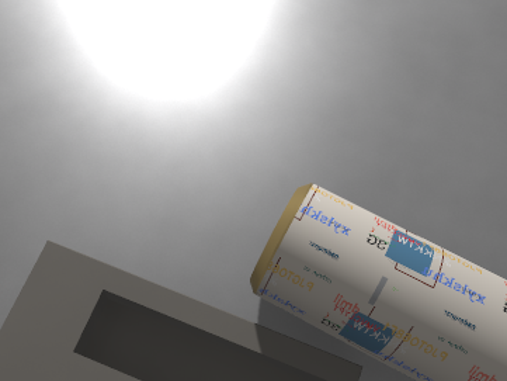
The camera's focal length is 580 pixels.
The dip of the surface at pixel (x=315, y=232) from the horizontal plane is 5 deg.
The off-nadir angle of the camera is 25 deg.
